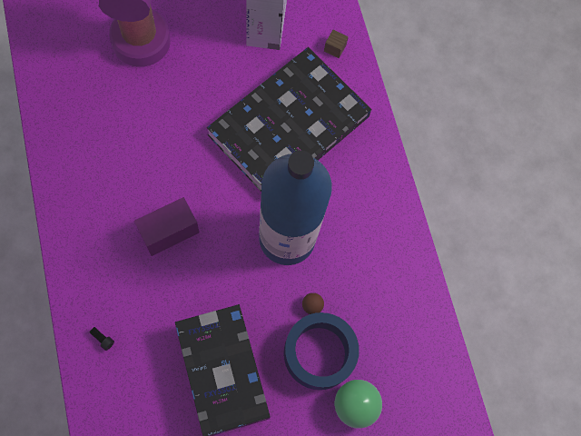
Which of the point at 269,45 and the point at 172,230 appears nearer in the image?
the point at 172,230

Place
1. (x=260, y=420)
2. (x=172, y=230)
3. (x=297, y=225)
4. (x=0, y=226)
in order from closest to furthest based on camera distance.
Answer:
(x=297, y=225)
(x=260, y=420)
(x=172, y=230)
(x=0, y=226)

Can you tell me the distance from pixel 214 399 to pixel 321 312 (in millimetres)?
193

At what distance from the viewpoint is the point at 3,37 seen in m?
1.905

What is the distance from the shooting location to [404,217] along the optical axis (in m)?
1.172

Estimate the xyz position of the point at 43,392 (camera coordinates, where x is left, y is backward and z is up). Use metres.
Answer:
(0.548, -1.646, -0.387)

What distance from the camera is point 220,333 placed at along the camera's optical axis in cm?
104.3

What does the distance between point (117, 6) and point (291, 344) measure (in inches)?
21.48

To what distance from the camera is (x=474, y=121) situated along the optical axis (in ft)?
6.257

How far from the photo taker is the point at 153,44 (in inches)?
47.26

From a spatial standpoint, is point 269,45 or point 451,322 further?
point 269,45

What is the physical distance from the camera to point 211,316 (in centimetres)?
104.9

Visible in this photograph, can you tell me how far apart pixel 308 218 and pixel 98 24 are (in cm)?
57.3

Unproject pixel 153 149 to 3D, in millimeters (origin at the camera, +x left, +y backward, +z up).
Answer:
(217, -1183, 109)

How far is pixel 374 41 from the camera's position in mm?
1962

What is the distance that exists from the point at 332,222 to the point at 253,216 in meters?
0.123

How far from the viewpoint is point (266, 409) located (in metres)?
1.015

